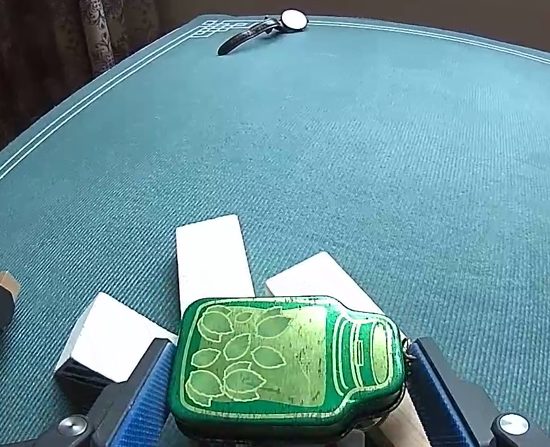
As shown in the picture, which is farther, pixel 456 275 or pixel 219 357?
pixel 456 275

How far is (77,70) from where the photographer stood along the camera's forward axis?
0.754 meters

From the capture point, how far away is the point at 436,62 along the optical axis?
13.86 inches

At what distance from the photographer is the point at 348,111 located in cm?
28.6

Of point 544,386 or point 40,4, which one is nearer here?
point 544,386

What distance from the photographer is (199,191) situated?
233 millimetres

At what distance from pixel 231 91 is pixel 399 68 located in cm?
15.3

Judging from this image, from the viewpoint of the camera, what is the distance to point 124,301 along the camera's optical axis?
0.180 metres

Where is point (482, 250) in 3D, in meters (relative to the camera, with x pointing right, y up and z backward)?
(0.102, -0.013, -0.181)

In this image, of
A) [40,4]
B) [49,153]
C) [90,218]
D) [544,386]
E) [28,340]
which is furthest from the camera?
[40,4]

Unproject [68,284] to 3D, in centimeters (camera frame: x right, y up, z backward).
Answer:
(-10.8, -3.1, -19.1)

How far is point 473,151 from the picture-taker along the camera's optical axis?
0.240m

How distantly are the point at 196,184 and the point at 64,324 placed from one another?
11.2 cm

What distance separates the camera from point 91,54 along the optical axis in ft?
2.365

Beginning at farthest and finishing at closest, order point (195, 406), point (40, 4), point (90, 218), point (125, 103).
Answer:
point (40, 4) > point (125, 103) > point (90, 218) > point (195, 406)

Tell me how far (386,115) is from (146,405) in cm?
25.2

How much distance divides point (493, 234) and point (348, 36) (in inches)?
12.39

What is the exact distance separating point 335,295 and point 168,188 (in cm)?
13.2

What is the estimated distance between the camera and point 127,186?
0.247 metres

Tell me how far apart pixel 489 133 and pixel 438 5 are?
417 millimetres

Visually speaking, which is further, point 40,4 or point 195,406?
point 40,4

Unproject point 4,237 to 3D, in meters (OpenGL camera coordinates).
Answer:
(-0.178, -0.008, -0.225)

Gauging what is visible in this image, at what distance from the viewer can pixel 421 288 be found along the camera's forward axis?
17.0 centimetres
